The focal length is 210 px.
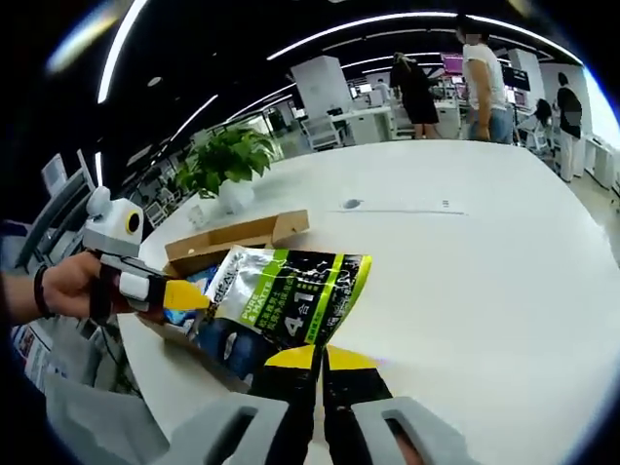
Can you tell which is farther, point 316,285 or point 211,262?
point 211,262

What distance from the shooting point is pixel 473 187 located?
37.1 centimetres

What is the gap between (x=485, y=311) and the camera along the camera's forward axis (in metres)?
0.167

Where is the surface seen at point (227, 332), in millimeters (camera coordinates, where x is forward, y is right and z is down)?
(151, -72, 84)

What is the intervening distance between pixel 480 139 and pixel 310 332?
269.6cm

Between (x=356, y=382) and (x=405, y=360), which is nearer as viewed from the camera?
(x=356, y=382)

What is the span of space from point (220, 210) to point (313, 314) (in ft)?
2.750

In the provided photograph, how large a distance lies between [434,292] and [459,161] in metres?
0.518

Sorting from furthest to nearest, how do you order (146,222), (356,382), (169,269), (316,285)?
(146,222) → (169,269) → (316,285) → (356,382)

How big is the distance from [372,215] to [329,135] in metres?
2.990

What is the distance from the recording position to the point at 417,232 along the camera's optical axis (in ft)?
1.064

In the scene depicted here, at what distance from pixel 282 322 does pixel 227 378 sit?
183 mm

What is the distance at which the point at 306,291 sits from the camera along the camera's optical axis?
5.70 inches

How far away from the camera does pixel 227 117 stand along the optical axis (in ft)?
16.927

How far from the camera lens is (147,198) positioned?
4.575 metres

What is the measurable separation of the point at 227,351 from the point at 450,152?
81.8 centimetres

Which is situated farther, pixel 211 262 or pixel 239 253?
pixel 211 262

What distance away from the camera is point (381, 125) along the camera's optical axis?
274.8 centimetres

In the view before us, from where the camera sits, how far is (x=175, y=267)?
0.396m

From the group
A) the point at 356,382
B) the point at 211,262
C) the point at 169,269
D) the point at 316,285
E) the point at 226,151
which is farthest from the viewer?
the point at 226,151

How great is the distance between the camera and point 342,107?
15.196 ft

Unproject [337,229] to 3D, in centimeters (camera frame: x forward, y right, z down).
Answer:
(41.4, 5.6, -0.6)

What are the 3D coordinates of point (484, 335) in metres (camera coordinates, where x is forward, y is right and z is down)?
(0.147, 0.195, 0.111)
